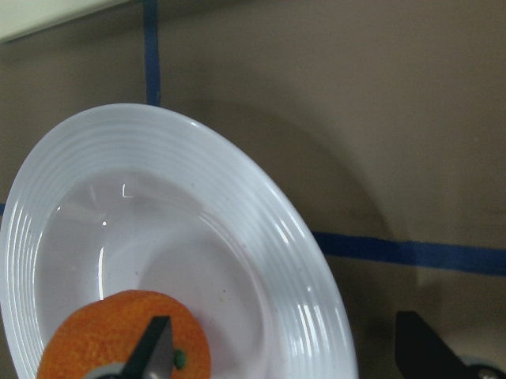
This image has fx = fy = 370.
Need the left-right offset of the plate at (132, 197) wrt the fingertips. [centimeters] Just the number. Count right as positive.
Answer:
-7.5
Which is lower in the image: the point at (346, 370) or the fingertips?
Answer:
The point at (346, 370).
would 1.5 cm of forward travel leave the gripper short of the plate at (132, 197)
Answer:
Yes.
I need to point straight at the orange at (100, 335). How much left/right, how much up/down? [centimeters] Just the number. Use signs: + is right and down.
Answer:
[-7.5, 0.1]
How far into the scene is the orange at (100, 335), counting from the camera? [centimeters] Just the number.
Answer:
15.1
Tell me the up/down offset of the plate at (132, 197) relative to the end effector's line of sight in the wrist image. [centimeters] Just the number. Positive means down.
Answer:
-5.0
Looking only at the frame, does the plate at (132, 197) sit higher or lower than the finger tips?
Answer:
Higher.
